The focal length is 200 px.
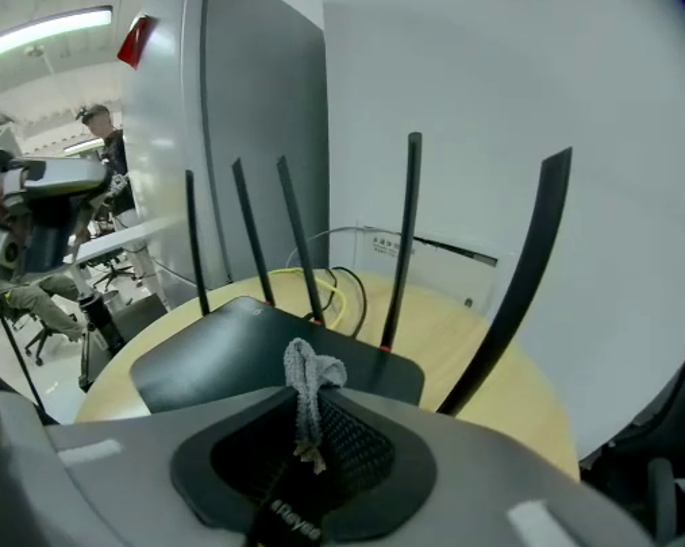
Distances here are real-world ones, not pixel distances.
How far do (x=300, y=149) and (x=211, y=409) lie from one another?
64.9 centimetres

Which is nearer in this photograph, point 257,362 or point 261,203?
point 257,362

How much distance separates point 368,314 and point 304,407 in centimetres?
21.0

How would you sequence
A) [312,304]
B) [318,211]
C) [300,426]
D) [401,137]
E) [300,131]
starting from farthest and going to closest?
1. [318,211]
2. [300,131]
3. [401,137]
4. [312,304]
5. [300,426]

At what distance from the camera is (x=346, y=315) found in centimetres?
28.8

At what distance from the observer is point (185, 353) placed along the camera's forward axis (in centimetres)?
14.8

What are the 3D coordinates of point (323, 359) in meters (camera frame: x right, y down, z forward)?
(-0.010, 0.048, 0.107)

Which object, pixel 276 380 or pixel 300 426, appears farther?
pixel 276 380

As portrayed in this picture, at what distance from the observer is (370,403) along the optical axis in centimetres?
8.4

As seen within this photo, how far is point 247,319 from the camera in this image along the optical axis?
0.202m

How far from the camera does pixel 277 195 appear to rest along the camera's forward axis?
0.512 meters

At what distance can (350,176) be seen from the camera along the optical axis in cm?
44.2

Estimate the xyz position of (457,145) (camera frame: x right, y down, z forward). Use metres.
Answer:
(0.194, -0.212, 0.296)

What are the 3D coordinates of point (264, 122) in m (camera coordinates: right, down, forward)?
(-0.173, -0.362, 0.403)

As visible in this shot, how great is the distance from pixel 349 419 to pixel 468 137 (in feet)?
1.324

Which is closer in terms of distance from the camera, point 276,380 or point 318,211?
point 276,380

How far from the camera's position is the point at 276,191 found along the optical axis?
0.504 meters

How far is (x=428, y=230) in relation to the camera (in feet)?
1.243

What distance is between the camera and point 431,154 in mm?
327

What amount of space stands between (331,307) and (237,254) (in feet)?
0.882

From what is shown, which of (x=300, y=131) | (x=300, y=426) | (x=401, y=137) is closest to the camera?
(x=300, y=426)

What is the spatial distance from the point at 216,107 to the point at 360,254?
1.425ft

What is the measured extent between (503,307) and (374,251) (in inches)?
14.91
